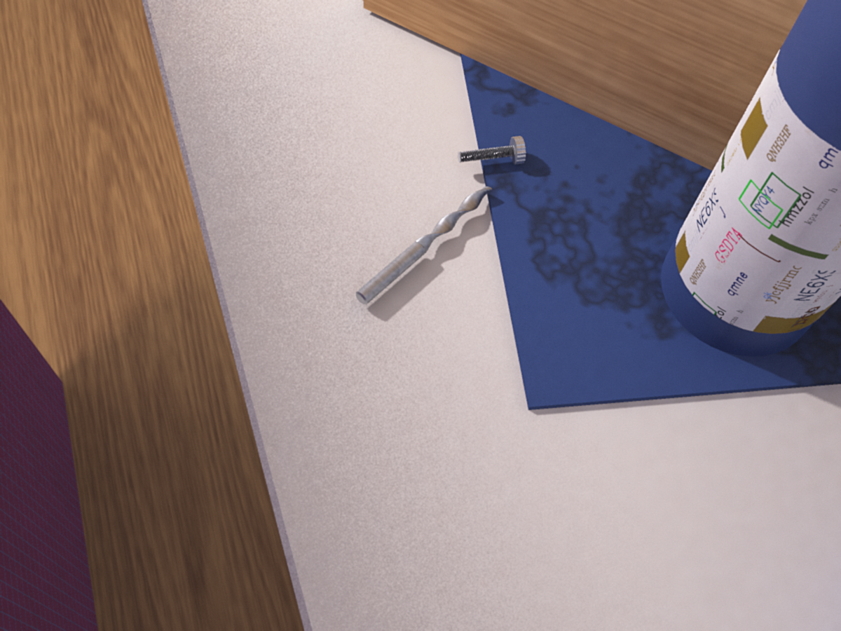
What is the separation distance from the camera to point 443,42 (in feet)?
1.048

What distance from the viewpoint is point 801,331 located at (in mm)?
251

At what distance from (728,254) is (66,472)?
87.7cm

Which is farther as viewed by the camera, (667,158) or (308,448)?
(667,158)

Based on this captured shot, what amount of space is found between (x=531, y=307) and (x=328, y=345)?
65 millimetres

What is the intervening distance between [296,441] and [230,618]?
2.449ft

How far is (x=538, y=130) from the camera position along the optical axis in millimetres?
301

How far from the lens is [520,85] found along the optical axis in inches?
12.29

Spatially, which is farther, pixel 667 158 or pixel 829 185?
pixel 667 158

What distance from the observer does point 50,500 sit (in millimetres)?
841

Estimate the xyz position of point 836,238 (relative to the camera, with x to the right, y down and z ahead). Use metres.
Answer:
(0.103, -0.019, 0.204)

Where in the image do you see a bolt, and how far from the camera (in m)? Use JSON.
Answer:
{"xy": [497, 152], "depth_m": 0.287}

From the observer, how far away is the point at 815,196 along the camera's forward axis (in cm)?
19.6

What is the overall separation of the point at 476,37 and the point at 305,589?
204 mm

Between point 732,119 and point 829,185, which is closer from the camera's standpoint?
point 829,185

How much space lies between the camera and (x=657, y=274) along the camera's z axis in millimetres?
272

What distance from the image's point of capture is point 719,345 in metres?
0.257

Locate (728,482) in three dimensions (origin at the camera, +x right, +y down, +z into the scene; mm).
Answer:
(89, 48, 240)
